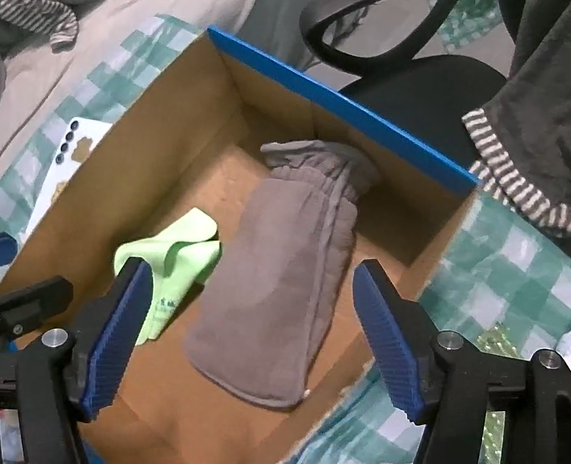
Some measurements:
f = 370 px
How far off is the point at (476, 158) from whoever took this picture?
52.9 centimetres

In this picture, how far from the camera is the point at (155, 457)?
26.0 centimetres

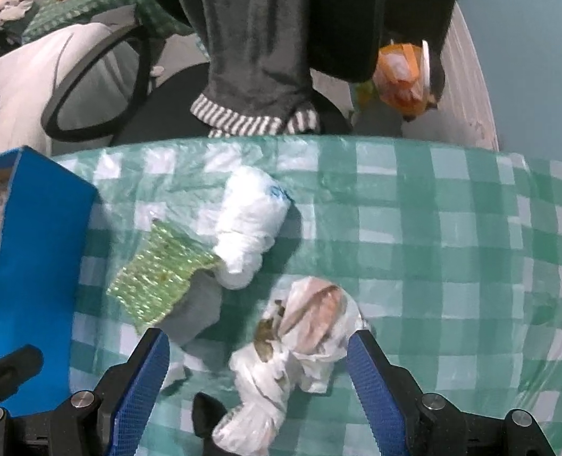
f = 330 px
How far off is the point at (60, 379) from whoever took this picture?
25.2 centimetres

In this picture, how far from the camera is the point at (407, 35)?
87.7 centimetres

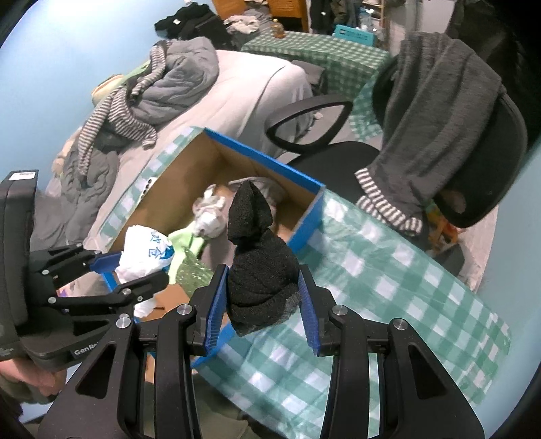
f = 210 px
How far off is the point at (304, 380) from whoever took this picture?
24.4 centimetres

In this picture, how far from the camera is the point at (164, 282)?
16.4 centimetres

